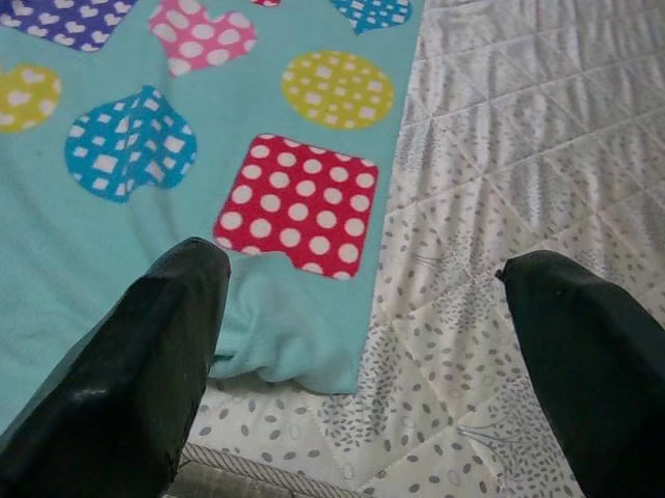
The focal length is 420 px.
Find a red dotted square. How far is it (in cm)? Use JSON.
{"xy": [301, 199], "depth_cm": 42.3}
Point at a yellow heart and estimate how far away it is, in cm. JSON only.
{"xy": [31, 88], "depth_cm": 42.2}
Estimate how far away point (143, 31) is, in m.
0.494
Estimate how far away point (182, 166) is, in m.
0.414
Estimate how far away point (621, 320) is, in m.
0.066
